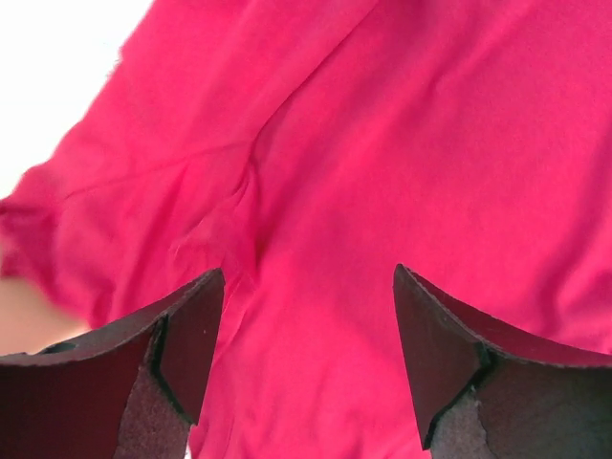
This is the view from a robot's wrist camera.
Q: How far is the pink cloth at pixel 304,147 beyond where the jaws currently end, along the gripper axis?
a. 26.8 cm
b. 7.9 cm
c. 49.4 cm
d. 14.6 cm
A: b
